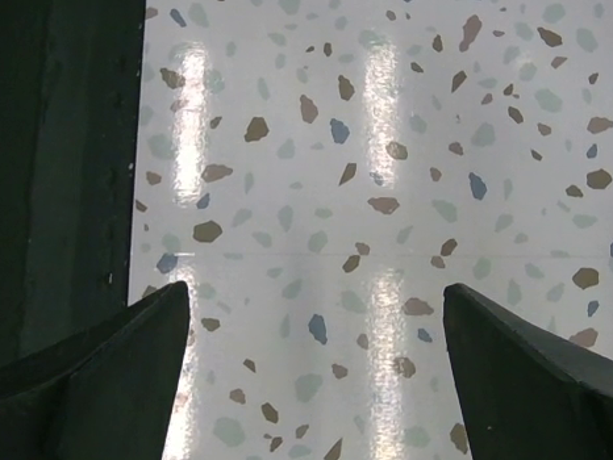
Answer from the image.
Is the gap between the camera and pixel (11, 29) smaller than 50 centimeters? Yes or no?
=> Yes.
Find how much deeper pixel (92, 313) is than pixel (140, 458) in this image. Answer in centimeters.
=> 22 centimeters, approximately.
Camera distance of pixel (545, 126), in centimeters?
=> I'd estimate 36 centimeters.
Let me know the depth of pixel (500, 300). Answer in centimeters.
=> Its depth is about 34 centimeters.
Need depth of pixel (59, 57) from the camera. Answer in centimeters.
=> Roughly 36 centimeters from the viewpoint.
Checking: how far is pixel (382, 415) from my camera right now, in centimeters?
=> I'd estimate 33 centimeters.
Based on this photo, what's the distance between pixel (500, 300) and pixel (92, 313), in centimeters?
=> Around 27 centimeters, point to point.
